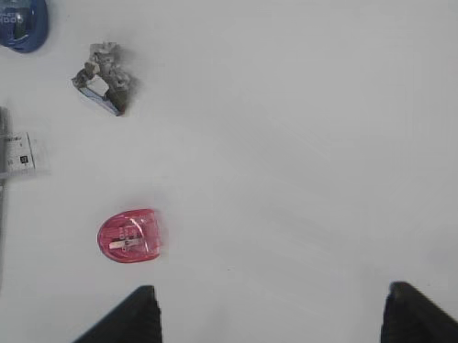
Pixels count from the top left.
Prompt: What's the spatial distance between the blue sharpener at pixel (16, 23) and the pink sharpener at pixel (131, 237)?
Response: 16.2 cm.

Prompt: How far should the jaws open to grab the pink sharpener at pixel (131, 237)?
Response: 4.2 cm.

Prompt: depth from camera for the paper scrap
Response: 30.5 cm.

